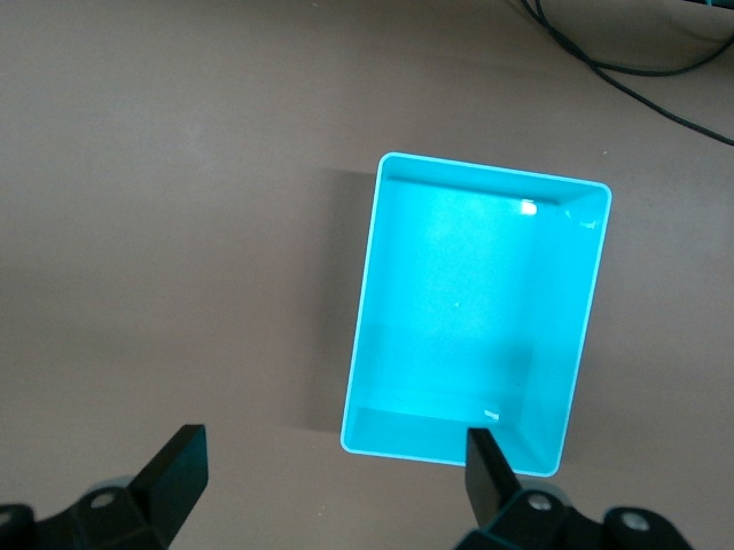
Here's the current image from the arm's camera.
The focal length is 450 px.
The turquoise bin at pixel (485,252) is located 432 millimetres from the end effector's fingertips.
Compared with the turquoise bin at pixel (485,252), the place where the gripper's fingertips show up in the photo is lower.
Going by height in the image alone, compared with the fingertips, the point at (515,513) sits lower.
